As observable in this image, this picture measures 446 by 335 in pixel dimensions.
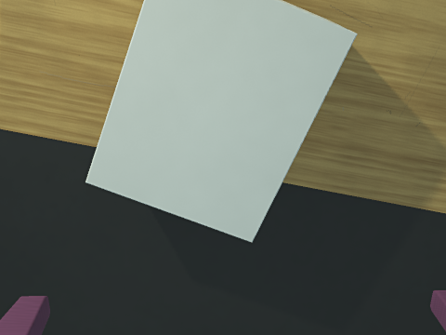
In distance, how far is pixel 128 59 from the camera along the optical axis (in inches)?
10.41

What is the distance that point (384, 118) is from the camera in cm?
35.6

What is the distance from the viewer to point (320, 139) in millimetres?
362

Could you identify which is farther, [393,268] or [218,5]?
[393,268]

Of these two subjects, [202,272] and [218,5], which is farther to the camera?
[202,272]

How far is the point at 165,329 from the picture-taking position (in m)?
0.434

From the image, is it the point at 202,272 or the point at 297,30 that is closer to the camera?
the point at 297,30

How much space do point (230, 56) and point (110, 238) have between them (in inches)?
8.08

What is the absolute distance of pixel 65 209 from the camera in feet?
1.266

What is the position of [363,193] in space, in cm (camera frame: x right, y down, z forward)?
(11.1, 2.0, 38.0)

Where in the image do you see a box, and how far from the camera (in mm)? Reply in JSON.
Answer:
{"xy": [215, 107], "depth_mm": 275}

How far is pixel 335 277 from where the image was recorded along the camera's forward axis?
1.349 feet

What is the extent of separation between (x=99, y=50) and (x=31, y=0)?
0.181ft

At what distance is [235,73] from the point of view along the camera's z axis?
0.268 meters

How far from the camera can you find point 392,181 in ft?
1.233

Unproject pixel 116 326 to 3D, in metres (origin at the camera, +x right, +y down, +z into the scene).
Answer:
(-0.098, 0.147, 0.433)

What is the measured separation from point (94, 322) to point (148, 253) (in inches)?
3.63

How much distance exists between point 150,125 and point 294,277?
0.205 metres
